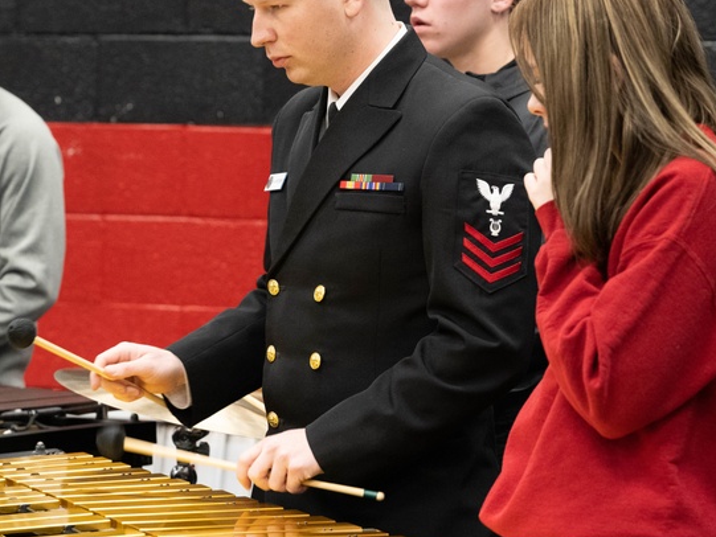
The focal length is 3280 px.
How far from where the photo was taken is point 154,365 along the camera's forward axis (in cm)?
513

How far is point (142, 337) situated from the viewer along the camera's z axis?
9.43m

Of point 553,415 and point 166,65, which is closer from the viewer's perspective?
point 553,415

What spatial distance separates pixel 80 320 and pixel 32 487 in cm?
467

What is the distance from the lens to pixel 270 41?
4836 millimetres

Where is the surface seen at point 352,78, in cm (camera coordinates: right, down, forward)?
(-1, -28, 491)

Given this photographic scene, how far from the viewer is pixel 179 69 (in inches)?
365

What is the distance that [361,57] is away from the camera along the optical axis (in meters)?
4.90

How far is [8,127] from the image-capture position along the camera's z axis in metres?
7.52

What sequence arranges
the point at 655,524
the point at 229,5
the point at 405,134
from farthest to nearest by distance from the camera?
1. the point at 229,5
2. the point at 405,134
3. the point at 655,524

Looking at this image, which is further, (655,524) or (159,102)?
(159,102)

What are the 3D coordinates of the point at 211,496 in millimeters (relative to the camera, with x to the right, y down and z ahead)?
(-213, 331, 4765)

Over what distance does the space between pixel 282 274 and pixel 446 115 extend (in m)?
0.41

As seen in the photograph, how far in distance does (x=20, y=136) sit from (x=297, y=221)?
2.70m

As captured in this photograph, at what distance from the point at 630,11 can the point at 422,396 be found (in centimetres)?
62

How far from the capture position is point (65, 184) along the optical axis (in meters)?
9.47

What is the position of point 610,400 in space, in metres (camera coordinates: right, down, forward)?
(0.30, 0.16, 3.90)

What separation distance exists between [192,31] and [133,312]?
836mm

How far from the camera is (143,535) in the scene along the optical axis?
13.9 ft

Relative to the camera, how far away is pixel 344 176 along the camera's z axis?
15.9 feet

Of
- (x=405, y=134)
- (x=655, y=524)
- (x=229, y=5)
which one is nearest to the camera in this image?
(x=655, y=524)

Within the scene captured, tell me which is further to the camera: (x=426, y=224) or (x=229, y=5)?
(x=229, y=5)

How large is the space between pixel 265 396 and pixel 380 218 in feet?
1.49
